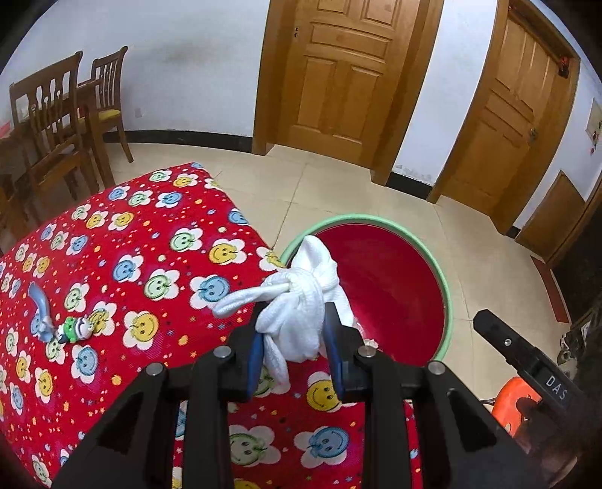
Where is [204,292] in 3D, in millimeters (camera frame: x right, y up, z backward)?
(-83, -38, -191)

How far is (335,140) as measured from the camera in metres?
1.57

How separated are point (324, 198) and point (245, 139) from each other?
2.445 feet

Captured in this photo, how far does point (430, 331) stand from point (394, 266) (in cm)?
12.6

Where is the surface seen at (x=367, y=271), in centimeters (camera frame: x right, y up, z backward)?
(12.3, -4.0, -39.5)

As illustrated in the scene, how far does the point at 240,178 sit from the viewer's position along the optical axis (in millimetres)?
1325

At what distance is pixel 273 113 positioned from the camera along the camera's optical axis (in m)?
1.43

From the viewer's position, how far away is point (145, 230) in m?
0.23

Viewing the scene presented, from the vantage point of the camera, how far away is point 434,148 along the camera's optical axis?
122.8cm

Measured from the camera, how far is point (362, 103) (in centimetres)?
132.9

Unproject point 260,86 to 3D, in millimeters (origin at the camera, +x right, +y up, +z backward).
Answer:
(-237, 1024, -1181)

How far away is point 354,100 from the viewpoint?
1330mm

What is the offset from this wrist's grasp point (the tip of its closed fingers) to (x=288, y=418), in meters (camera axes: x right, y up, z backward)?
(-0.007, -0.085, -0.001)

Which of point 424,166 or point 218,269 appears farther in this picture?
point 424,166

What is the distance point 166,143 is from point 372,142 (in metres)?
1.67

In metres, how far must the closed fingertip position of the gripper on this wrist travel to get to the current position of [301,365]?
0.06

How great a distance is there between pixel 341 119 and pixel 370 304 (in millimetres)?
1459

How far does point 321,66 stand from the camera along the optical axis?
1.19m

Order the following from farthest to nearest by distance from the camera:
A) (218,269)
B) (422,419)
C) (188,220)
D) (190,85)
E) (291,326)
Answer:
(190,85) > (188,220) > (218,269) > (291,326) > (422,419)

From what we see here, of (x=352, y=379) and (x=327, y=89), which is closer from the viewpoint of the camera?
(x=352, y=379)

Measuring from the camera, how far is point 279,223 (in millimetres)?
1103

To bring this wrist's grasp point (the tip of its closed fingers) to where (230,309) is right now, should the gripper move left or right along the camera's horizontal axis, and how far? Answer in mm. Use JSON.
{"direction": "left", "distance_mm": 29}

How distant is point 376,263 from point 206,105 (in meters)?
1.62

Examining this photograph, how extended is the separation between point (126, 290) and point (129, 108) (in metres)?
2.16

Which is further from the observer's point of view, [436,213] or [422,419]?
[436,213]

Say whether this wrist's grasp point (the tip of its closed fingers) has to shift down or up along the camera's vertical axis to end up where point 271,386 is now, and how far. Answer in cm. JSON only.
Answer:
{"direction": "down", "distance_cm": 6.5}

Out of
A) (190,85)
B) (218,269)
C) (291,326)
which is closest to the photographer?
(291,326)
